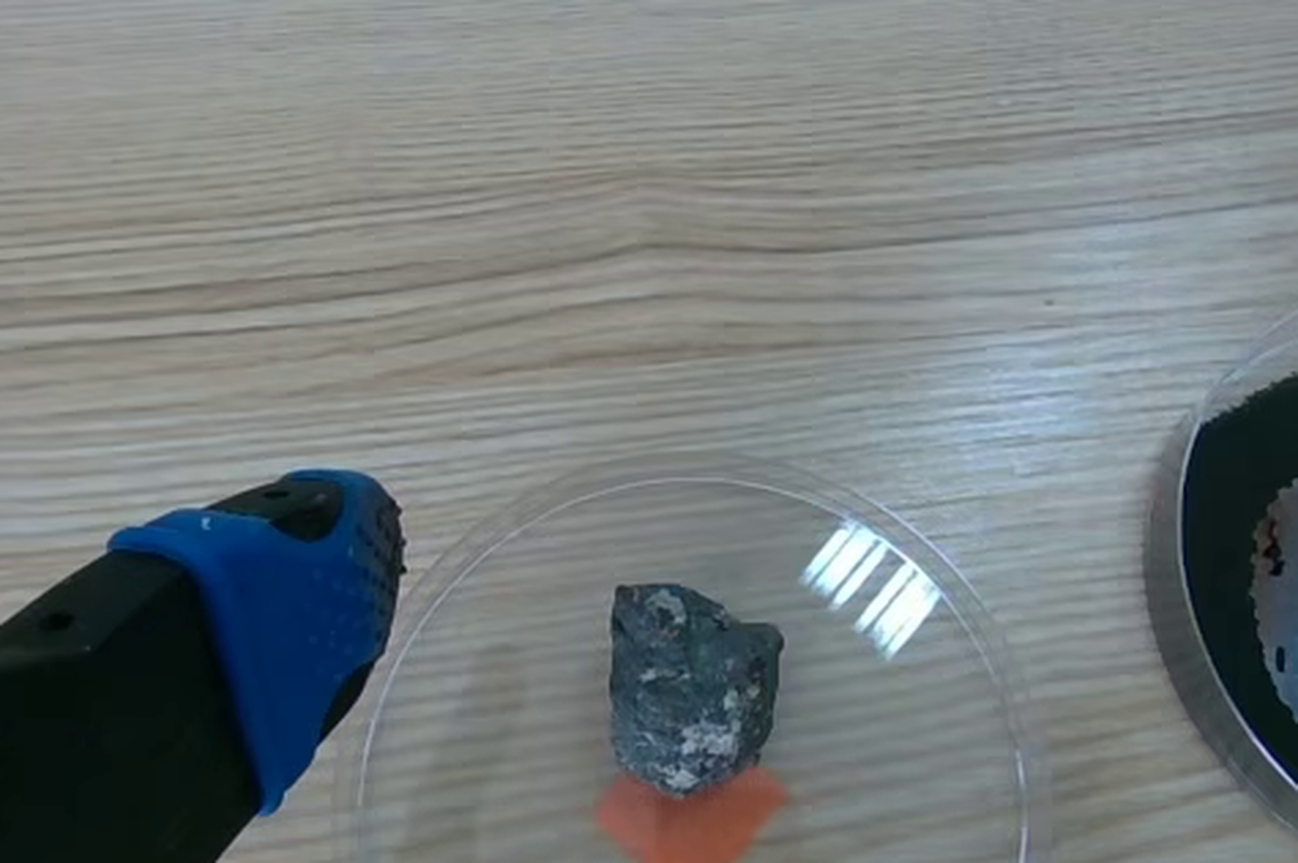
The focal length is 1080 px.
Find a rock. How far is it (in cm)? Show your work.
Pixel: (698, 670)
Edge pixels: (691, 793), (699, 594)
Size in pixels = sqrt((699 - 691)^2 + (793 - 594)^2) = 199 px
Physical size: about 2.7 cm
Distance from the camera = focal length * physical size / size in pixels = 1080 * 2.7 / 199 = 14.7 cm
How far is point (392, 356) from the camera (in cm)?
17.3
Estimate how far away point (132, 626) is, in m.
0.078
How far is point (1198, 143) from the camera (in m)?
0.191
